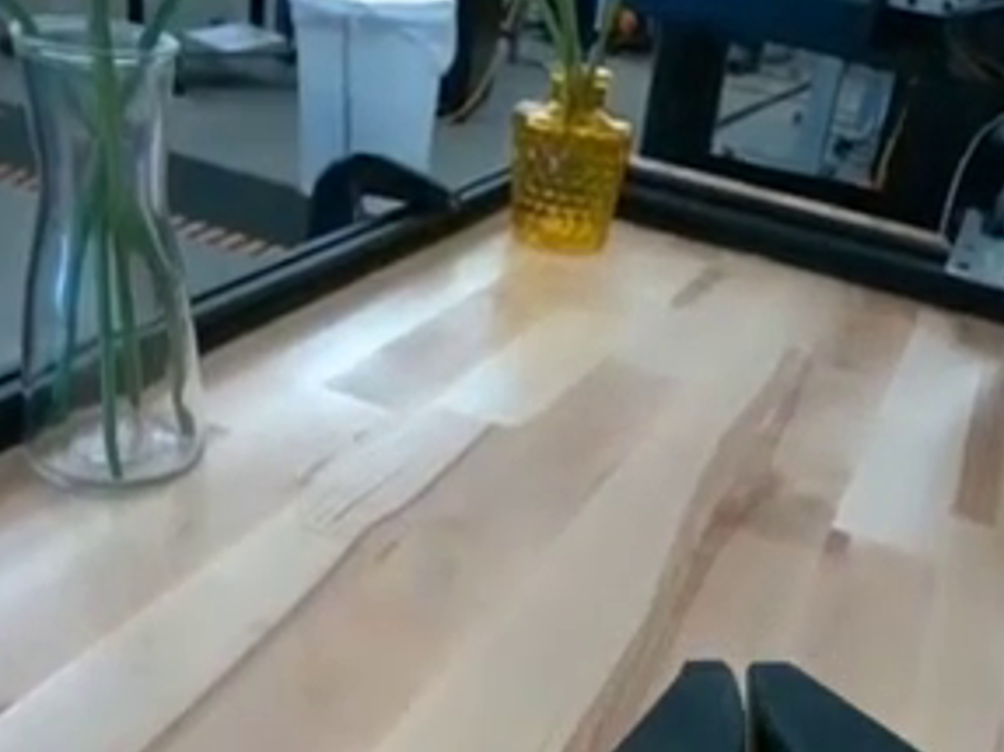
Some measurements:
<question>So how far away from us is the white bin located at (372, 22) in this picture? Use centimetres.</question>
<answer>The white bin located at (372, 22) sits about 307.2 centimetres away.</answer>
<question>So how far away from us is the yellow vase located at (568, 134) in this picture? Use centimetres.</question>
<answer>The yellow vase located at (568, 134) sits about 65.6 centimetres away.</answer>
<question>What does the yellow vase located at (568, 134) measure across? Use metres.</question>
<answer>Looks like 0.068 metres.</answer>
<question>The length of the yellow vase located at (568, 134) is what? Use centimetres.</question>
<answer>I make the yellow vase located at (568, 134) about 9.8 centimetres.</answer>
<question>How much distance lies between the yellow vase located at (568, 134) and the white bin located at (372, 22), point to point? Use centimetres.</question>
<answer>It's about 274.8 centimetres.</answer>
